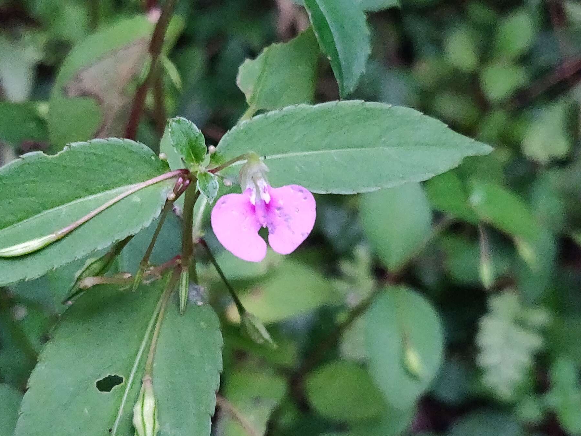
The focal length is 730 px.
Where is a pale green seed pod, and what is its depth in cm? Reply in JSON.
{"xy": [146, 416], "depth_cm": 13.4}
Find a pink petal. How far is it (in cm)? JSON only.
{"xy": [290, 217], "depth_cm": 13.5}
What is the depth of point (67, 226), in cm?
13.3
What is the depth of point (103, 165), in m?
0.137
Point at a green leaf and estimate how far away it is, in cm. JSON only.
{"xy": [349, 146], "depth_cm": 14.3}
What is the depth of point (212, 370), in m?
0.142
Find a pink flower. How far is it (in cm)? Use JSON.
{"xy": [260, 214], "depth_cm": 13.5}
